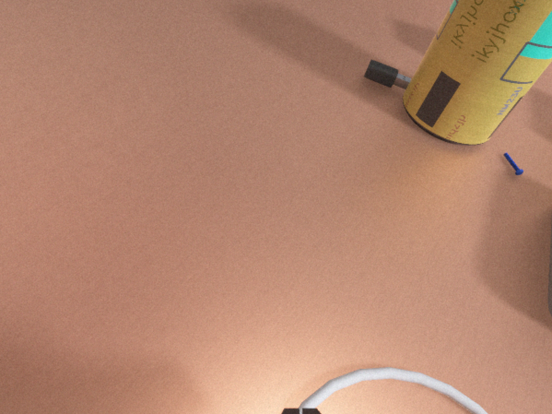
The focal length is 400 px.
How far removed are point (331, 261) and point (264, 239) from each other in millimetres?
35

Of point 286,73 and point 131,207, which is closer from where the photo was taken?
point 131,207

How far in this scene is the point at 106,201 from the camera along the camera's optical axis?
0.192 m

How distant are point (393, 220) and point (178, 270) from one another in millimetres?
124

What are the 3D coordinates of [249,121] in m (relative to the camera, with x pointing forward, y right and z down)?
(0.259, -0.017, -0.056)

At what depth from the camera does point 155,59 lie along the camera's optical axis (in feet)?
0.925

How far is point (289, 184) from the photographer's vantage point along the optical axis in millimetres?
229

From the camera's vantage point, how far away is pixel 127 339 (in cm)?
15.2

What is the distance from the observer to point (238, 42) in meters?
0.324

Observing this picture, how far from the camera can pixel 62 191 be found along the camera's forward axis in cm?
19.1

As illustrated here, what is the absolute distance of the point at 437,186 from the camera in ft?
0.846

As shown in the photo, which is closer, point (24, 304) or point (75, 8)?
point (24, 304)

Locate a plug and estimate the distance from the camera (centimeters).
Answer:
(386, 75), 32.2 centimeters

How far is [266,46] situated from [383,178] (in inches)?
6.28

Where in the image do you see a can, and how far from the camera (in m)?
[485,60], 0.247 m

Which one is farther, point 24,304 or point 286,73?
point 286,73

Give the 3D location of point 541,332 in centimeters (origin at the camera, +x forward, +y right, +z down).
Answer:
(19.9, 13.3, 6.3)

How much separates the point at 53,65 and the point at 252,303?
0.202 meters

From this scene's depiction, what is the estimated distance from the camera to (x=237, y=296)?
175 mm

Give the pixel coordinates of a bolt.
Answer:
(513, 164)
